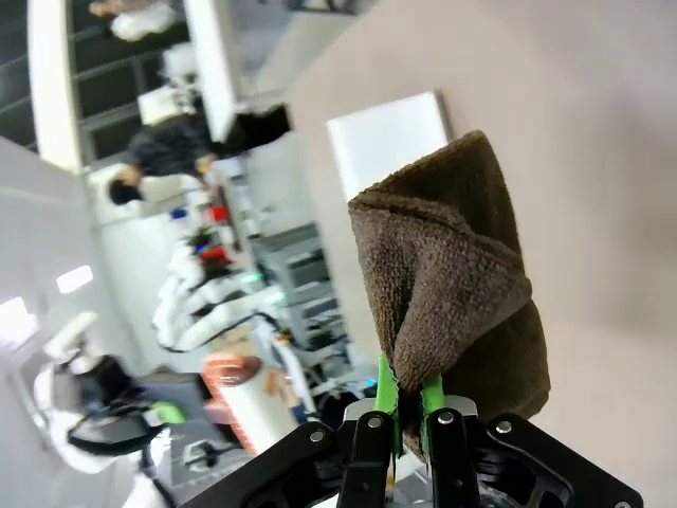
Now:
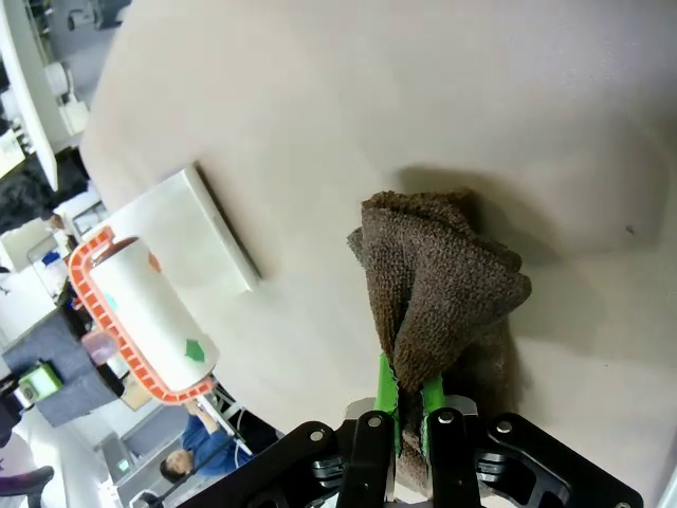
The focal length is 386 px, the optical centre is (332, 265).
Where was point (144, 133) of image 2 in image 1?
[386, 71]
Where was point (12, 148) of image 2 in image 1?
[166, 101]
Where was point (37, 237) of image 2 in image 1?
[171, 189]
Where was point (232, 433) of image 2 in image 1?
[312, 411]
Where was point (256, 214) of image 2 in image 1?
[479, 130]
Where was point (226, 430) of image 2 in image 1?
[307, 407]
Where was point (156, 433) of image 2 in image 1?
hidden
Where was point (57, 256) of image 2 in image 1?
[186, 212]
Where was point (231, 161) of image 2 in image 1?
[470, 90]
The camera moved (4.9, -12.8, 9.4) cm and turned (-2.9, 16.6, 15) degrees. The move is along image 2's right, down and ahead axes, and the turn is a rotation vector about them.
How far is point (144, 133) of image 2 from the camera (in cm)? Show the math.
Match in image 1: (386, 71)
Lens distortion: too large to triangulate
Estimated depth ~ 30.5 cm
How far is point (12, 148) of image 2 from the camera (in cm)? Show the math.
Match in image 1: (166, 101)
Lens distortion: too large to triangulate
Estimated depth ~ 318.2 cm
